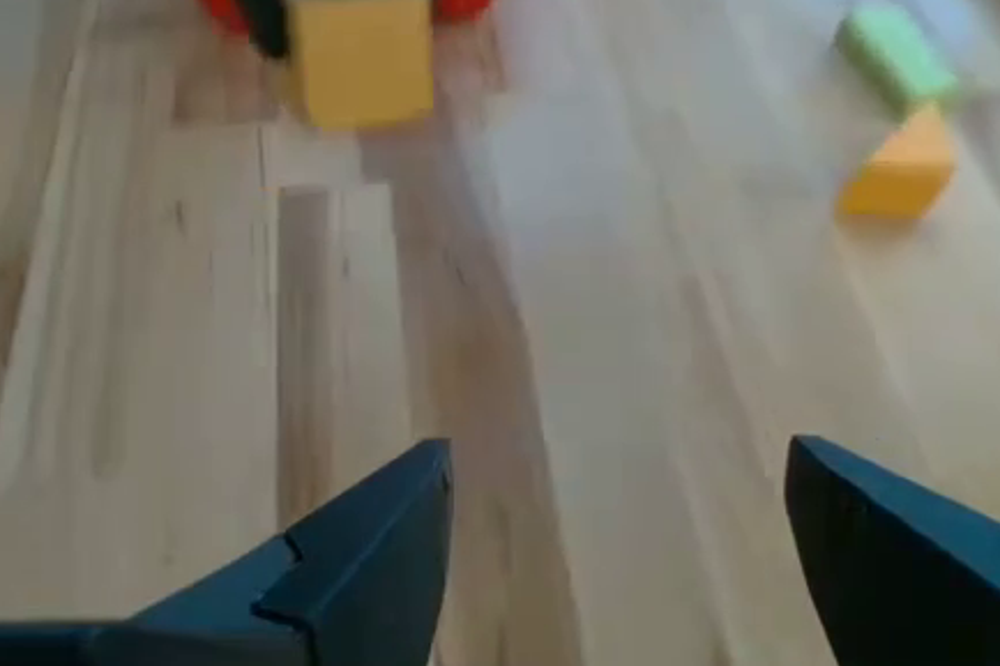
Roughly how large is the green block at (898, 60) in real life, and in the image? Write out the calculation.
Real span ≈ 6.7 cm
Edge pixels: (854, 11), (941, 107)
Span in pixels = √((941 - 854)² + (107 - 11)²) = 130 px
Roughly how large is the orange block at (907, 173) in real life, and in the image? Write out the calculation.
Real span ≈ 4.5 cm
Edge pixels: (867, 213), (947, 134)
Span in pixels = √((947 - 867)² + (213 - 134)²) = 112 px
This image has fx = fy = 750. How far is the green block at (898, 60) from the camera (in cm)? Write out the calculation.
Distance from the camera = focal length · real span / span in pixels = 750 · 6.7 / 130 = 38.7 cm
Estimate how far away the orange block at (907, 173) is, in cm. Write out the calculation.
Distance from the camera = focal length · real span / span in pixels = 750 · 4.5 / 112 = 30.1 cm
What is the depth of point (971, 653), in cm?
6.7
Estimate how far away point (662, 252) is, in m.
0.305
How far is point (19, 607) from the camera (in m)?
0.216
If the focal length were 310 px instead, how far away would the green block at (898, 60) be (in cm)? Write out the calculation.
Distance from the camera = focal length · real span / span in pixels = 310 · 6.7 / 130 = 16.0 cm
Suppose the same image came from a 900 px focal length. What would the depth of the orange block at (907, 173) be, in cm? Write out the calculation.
Distance from the camera = focal length · real span / span in pixels = 900 · 4.5 / 112 = 36.2 cm
